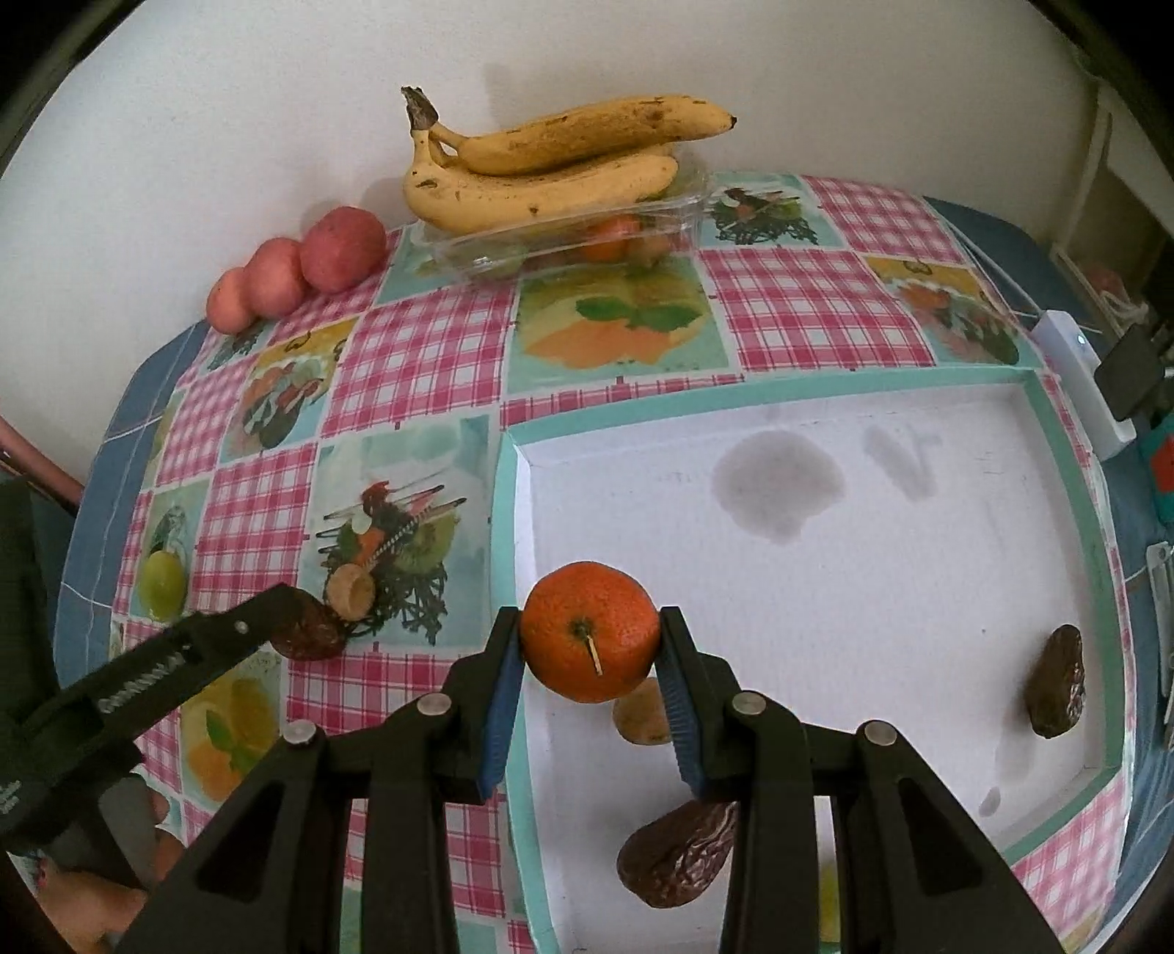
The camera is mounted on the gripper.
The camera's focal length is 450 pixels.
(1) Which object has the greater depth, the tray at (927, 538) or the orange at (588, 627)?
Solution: The tray is the more distant one.
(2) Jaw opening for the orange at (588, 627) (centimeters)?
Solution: Around 3.3 centimeters, I'd say.
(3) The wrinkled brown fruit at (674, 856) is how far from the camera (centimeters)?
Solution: I'd estimate 10.6 centimeters.
